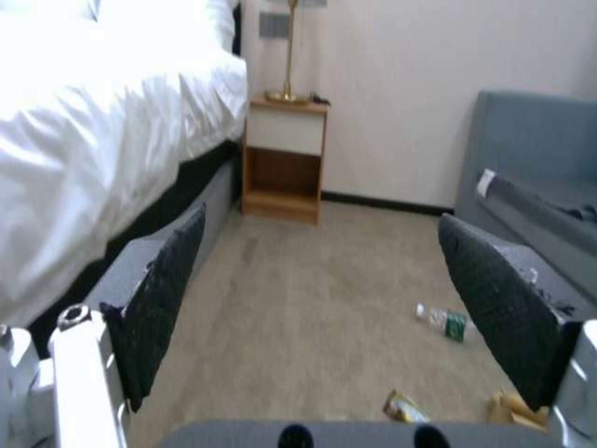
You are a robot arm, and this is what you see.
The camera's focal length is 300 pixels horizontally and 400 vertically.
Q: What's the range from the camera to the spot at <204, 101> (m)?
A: about 0.998 meters
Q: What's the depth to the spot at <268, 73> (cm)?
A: about 172.4 centimeters
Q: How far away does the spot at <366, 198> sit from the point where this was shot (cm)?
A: about 187.5 centimeters
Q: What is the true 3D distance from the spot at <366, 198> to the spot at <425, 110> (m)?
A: about 0.501 meters
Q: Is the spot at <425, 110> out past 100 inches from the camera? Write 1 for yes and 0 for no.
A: 0
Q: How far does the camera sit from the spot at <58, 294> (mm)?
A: about 440 millimeters
